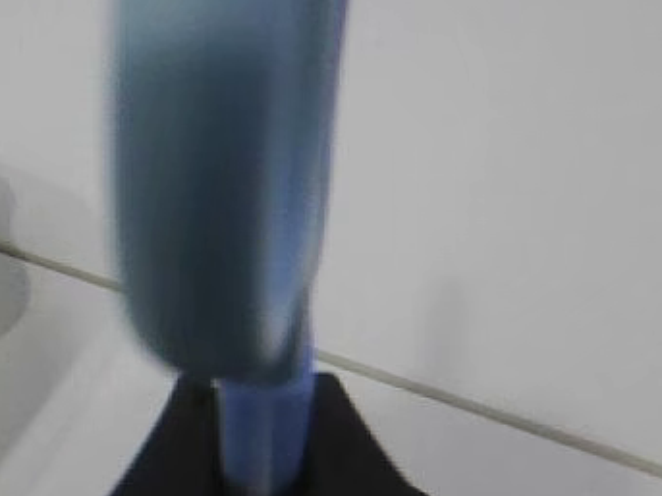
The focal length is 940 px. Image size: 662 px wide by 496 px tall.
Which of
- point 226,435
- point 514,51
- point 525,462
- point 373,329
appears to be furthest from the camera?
point 514,51

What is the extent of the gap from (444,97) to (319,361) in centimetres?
16.3

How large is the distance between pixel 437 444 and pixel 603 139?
0.566 ft

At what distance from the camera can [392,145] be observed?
1.416 ft

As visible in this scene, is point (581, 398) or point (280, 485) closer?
point (280, 485)

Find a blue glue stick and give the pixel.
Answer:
(228, 124)

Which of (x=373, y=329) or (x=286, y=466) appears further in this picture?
(x=373, y=329)

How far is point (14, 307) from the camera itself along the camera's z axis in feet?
1.239

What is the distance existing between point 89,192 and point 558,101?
220 mm

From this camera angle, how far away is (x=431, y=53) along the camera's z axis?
0.479m

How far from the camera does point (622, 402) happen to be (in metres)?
0.331

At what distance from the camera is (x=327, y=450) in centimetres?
9.7

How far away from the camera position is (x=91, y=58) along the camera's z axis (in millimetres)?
498

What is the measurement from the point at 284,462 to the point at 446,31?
1.376 feet

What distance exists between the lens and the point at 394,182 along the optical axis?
1.359 feet

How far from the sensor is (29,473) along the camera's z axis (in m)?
0.324

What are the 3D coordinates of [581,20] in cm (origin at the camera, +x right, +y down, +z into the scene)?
(12.7, -11.6, 48.8)

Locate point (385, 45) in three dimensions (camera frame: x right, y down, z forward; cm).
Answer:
(2.8, -10.4, 48.6)
